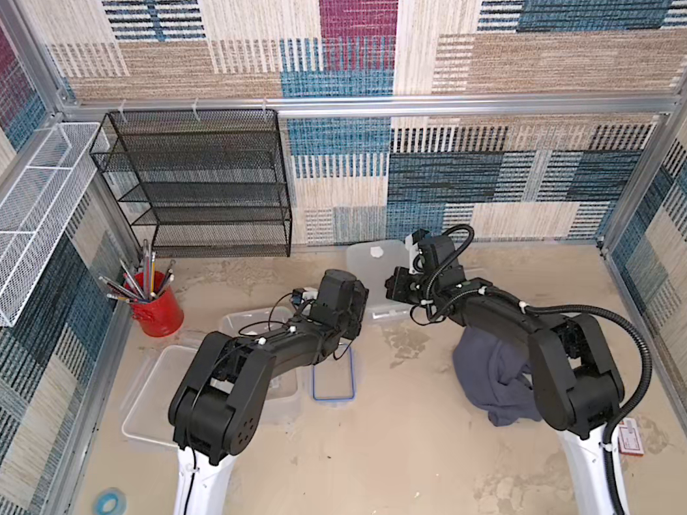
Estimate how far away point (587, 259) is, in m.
1.23
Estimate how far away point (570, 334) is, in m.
0.64
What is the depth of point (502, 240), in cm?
126.4
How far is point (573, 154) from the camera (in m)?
1.08
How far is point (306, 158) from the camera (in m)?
1.07
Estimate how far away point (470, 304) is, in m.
0.77
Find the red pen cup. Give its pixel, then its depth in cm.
(156, 306), 101.3 cm
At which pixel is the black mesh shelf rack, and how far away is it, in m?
(195, 177), 1.112 m
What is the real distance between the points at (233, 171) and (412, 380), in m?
0.60
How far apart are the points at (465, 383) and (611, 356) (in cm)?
37.5
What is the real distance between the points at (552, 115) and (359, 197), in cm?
43.9
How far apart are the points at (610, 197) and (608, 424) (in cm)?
73.5
